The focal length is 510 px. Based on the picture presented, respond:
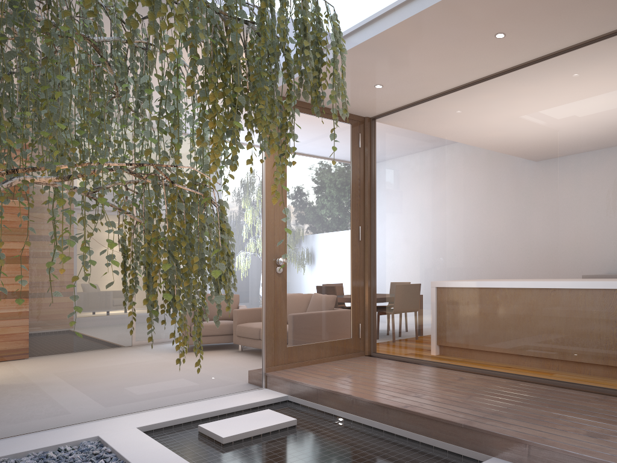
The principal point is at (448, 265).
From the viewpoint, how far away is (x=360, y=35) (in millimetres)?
3542

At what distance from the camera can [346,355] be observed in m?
5.04

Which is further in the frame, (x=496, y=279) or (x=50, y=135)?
(x=496, y=279)

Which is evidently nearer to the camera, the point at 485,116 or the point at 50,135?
the point at 50,135

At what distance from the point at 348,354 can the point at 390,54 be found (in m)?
2.83

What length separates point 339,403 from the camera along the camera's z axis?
3675 mm

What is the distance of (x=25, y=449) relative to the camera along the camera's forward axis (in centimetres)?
299

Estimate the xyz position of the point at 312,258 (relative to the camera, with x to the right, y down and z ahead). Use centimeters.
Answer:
(-131, -6, 480)

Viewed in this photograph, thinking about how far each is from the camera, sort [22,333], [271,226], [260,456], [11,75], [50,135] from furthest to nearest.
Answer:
[271,226], [22,333], [260,456], [11,75], [50,135]

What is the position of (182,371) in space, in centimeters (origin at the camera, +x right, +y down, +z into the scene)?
(-208, 82, 395)

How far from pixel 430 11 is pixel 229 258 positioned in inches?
83.9

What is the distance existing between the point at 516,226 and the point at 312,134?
2223 millimetres

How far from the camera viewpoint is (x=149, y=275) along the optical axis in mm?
1605

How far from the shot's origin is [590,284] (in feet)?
11.7

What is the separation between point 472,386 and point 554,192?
1.55m

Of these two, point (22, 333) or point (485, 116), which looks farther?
point (485, 116)

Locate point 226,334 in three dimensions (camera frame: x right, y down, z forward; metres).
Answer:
(-1.85, 0.57, 4.20)

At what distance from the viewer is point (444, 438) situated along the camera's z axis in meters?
2.95

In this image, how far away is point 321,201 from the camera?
4.87 m

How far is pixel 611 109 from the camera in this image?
136 inches

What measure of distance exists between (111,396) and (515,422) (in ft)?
9.44

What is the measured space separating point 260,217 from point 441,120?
180 centimetres

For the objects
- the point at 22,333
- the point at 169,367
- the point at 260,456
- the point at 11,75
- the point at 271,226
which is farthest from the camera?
the point at 271,226
